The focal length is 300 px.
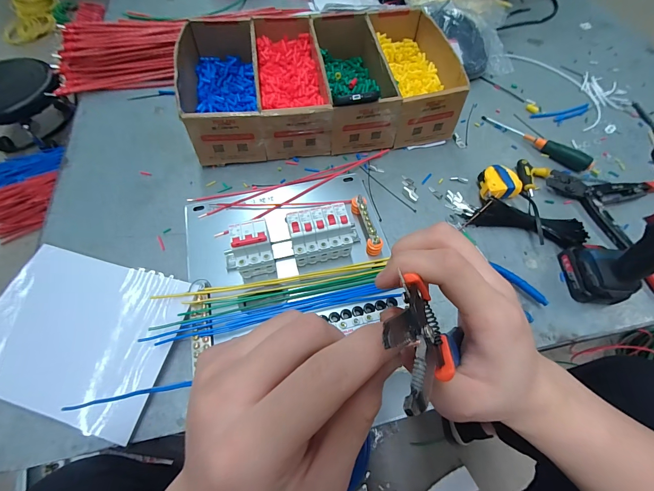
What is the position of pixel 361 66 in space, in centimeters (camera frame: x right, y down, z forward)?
(8.4, -44.0, 75.0)

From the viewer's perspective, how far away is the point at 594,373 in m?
0.348

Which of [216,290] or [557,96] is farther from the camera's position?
[557,96]

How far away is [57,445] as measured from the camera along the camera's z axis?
1.213 feet

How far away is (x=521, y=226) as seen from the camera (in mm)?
553

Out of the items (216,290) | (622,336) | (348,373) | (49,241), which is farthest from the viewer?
(622,336)

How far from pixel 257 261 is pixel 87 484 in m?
0.299

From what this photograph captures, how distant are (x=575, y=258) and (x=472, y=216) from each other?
0.546ft

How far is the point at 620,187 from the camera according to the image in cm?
58.7

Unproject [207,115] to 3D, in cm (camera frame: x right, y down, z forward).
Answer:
(-19.9, -21.6, 50.8)

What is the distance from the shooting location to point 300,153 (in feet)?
2.021

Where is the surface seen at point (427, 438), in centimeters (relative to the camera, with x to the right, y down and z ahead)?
(25.1, 48.2, 76.4)

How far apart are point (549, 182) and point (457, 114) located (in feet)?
0.747

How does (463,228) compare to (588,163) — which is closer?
(463,228)

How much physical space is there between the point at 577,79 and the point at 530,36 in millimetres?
225

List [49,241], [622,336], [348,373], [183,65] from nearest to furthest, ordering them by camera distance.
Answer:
1. [348,373]
2. [49,241]
3. [183,65]
4. [622,336]

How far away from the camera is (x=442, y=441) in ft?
2.491

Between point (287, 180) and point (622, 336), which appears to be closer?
point (287, 180)

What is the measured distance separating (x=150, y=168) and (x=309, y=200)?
33.2 cm

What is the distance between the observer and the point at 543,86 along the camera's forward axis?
776 millimetres

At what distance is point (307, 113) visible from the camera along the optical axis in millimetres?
533

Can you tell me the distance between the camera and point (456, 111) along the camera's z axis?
23.44 inches

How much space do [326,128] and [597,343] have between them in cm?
101.4
